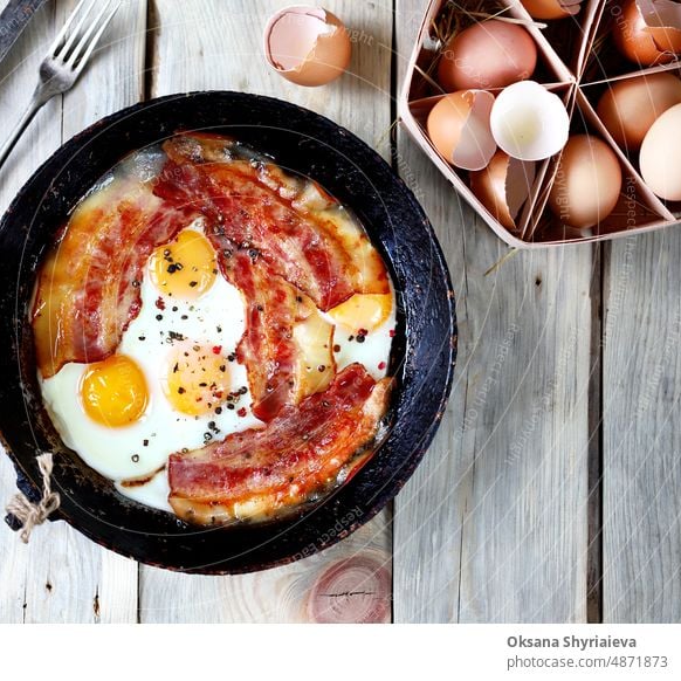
Prompt: Measure the width of the broken egg shell half at column 463, row 129 from the image.
Response: I'd say 4.2 centimeters.

Prompt: Measure the width of the brown egg at column 487, row 57 from the image.
Response: I'd say 3.6 centimeters.

Prompt: What would a ruler say the brown egg at column 487, row 57 is, lengthwise?
Response: My estimate is 5.6 centimeters.

